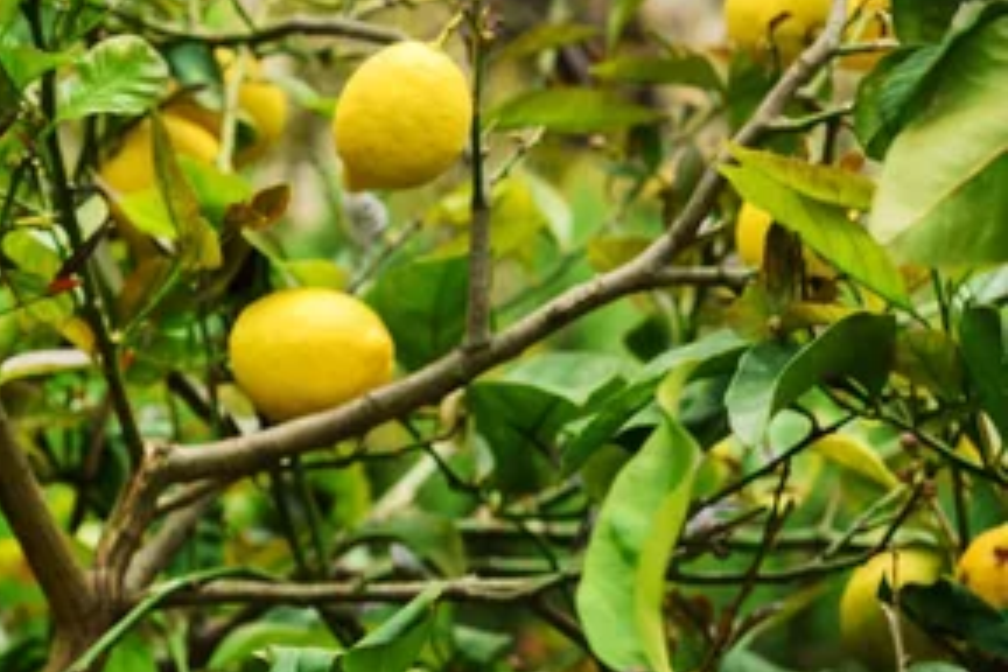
<question>Say the depth of the tree branch seen at 519,330. Reply in plain English.</question>
<answer>Approximately 1.67 m.</answer>
